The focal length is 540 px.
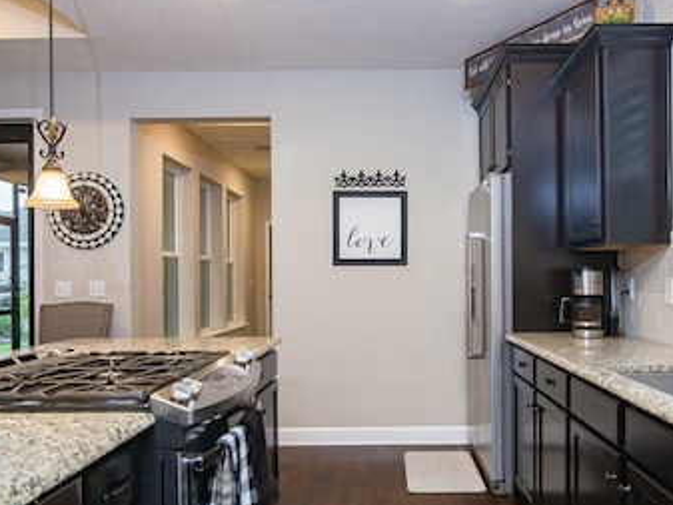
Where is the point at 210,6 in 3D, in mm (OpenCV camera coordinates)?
(-667, -1342, 3138)

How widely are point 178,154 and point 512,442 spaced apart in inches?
150

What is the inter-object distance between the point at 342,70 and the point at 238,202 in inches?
143

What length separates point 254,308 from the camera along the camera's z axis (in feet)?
26.0

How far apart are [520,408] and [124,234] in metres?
2.96

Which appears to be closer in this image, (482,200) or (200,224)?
(482,200)

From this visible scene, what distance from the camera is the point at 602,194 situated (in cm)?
234

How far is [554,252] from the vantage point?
2864mm

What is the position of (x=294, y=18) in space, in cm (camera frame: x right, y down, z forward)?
(-22, -135, 325)

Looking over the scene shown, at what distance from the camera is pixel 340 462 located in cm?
349

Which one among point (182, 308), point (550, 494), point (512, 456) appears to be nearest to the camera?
point (550, 494)

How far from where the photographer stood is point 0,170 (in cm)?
433

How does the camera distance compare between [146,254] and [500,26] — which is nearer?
[500,26]

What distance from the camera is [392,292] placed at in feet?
12.9

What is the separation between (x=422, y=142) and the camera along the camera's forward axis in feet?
12.9

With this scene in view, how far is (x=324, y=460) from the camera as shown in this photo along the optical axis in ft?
11.6

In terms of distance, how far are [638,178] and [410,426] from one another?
92.5 inches

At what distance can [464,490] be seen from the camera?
2927 millimetres

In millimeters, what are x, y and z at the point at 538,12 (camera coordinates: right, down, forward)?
(1159, -1356, 3033)

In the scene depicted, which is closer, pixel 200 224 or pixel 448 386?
pixel 448 386

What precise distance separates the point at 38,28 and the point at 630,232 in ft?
11.7

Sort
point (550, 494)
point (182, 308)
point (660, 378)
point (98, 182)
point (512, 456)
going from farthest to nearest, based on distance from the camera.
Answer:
point (182, 308)
point (98, 182)
point (512, 456)
point (550, 494)
point (660, 378)

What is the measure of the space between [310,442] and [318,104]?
244cm
